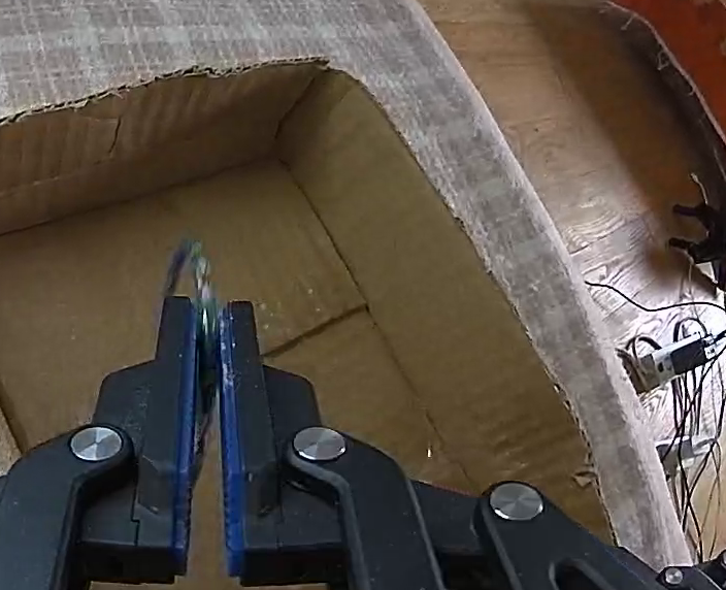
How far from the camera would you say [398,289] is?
0.885 feet

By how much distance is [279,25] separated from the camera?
332 millimetres

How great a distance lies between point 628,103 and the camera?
4.316 ft

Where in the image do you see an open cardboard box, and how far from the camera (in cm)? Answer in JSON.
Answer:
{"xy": [36, 165], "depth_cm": 18.5}

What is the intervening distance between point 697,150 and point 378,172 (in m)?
1.49

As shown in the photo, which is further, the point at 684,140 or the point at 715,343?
the point at 684,140

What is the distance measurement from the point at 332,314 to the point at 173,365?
6.76 inches

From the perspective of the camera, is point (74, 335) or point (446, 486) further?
point (446, 486)

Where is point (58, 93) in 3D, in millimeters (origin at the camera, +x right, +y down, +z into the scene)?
(-132, -86, 244)

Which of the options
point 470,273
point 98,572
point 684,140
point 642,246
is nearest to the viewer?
point 98,572

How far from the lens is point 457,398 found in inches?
10.55

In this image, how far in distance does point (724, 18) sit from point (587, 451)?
1421mm

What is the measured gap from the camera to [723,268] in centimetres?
118.1

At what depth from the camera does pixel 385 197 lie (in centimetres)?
25.8

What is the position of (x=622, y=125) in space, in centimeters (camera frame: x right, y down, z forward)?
(57.1, -32.5, 125.5)

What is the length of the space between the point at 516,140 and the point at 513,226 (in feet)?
2.33

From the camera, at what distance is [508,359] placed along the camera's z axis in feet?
0.82

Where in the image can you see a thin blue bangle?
(191, 269)

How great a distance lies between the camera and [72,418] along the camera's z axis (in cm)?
19.7
